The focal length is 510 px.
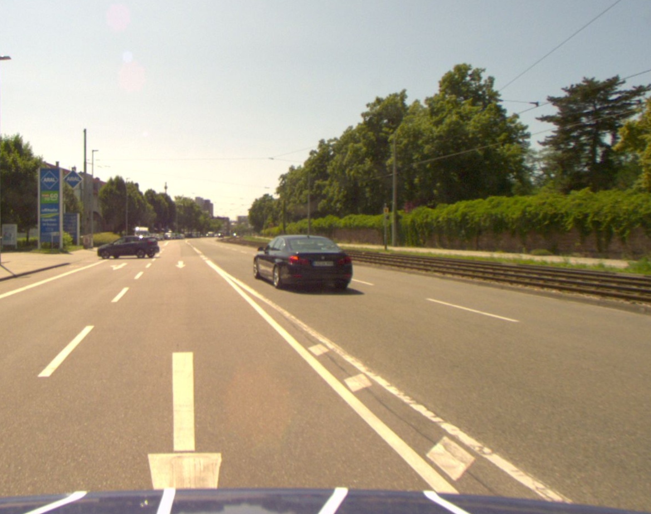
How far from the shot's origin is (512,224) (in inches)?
1403

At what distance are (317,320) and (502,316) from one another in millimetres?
3513

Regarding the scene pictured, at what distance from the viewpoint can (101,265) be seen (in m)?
24.3

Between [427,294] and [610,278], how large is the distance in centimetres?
792

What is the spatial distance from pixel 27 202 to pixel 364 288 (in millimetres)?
37223

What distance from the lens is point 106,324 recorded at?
8.68m

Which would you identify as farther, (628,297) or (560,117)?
(560,117)

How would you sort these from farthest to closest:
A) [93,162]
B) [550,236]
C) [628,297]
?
1. [93,162]
2. [550,236]
3. [628,297]

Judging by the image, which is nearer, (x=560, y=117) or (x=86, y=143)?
(x=86, y=143)

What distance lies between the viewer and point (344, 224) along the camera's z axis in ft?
208

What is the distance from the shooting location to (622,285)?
17.7m

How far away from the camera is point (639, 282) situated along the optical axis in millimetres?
17709

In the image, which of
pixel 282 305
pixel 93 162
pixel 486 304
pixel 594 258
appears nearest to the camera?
pixel 282 305

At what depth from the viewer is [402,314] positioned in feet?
34.1

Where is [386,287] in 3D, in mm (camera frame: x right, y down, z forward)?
(1398, 796, 14861)

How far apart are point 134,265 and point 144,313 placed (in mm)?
15638

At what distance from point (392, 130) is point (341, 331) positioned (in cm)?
5389

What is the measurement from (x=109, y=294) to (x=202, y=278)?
12.0 ft

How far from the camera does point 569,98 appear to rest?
58101 mm

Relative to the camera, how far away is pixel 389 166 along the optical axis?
52.6 metres

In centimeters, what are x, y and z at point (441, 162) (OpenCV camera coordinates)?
(904, -823, 4860)

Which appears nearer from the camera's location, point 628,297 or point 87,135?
point 628,297

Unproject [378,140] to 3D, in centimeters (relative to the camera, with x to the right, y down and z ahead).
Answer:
(495, -1301, 6015)
